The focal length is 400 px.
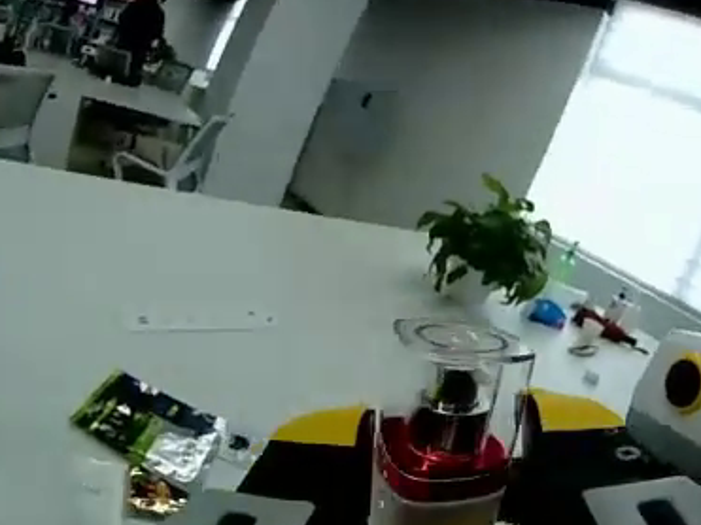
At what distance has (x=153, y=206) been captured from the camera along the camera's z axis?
912 mm

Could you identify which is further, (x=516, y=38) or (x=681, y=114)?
(x=516, y=38)

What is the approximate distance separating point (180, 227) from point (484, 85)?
261.0cm

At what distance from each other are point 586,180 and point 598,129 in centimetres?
35.9

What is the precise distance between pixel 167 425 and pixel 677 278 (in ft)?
8.111

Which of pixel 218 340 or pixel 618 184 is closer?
pixel 218 340

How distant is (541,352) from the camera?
0.966 m

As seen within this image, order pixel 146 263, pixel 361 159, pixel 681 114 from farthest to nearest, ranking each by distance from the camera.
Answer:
pixel 361 159 > pixel 681 114 > pixel 146 263

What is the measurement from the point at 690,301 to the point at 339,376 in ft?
7.239

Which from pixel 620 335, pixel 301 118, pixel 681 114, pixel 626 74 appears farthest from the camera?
pixel 301 118

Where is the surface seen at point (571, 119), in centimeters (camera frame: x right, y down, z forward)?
(145.7, -94.5, 224.3)

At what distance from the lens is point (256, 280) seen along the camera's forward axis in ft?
2.655

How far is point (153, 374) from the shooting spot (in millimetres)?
464

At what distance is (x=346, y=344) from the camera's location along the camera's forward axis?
716 mm

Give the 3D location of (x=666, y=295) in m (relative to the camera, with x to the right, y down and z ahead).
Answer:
(1.795, 0.256, 1.783)

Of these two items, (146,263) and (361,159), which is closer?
(146,263)

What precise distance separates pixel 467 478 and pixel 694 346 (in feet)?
0.399

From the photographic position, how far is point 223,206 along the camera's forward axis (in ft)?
3.640

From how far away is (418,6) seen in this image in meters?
3.218

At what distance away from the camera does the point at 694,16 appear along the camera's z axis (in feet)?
4.863

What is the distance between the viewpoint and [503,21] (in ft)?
8.439

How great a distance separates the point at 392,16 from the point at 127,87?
263.2cm

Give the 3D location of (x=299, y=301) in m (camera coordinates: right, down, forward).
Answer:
(-0.104, 0.078, 0.802)
